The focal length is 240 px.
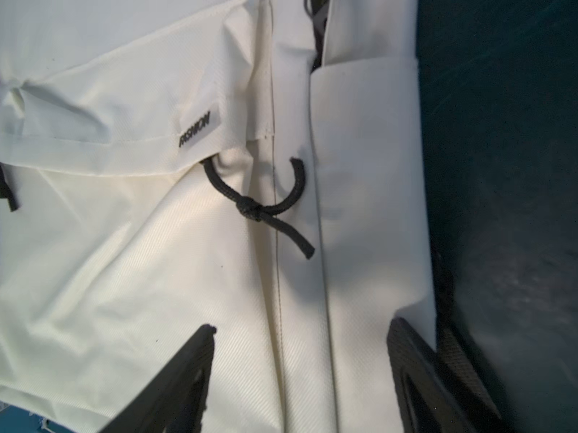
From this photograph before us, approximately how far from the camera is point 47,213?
188 mm

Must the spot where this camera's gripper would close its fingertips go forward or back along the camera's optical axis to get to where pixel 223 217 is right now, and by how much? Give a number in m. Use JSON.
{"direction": "forward", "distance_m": 0.026}

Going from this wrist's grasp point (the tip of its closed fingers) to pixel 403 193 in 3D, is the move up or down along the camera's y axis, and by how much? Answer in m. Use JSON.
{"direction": "up", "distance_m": 0.057}

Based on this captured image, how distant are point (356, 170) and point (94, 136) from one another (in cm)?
16.5

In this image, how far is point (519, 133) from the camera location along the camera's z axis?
0.088m

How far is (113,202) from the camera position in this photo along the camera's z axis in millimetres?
157

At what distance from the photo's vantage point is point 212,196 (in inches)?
4.76

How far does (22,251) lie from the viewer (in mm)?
203

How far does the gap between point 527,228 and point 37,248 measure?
1.020 ft

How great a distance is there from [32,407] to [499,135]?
365 mm

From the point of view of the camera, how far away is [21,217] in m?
0.200

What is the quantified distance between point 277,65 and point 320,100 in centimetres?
2.6

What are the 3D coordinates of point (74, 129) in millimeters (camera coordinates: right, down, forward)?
(-143, -54, 163)

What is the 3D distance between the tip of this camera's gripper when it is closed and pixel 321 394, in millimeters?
29

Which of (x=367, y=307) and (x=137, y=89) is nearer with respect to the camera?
(x=367, y=307)

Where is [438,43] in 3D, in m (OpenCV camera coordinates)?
(0.060, -0.064, 0.095)

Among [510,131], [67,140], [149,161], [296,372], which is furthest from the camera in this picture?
[67,140]

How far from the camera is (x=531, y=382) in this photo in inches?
3.92

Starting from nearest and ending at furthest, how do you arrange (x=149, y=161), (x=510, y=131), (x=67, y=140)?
(x=510, y=131), (x=149, y=161), (x=67, y=140)

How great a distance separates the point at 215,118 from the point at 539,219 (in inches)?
5.37

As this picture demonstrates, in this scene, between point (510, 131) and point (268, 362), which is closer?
point (510, 131)

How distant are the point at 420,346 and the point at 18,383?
31.5 centimetres

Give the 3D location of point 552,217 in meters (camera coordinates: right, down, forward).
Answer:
(0.097, 0.000, 0.088)

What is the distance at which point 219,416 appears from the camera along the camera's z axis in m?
0.133

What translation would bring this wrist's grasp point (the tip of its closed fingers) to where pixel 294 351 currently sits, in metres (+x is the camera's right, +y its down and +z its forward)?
(-0.004, 0.009, 0.017)

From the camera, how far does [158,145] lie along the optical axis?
136mm
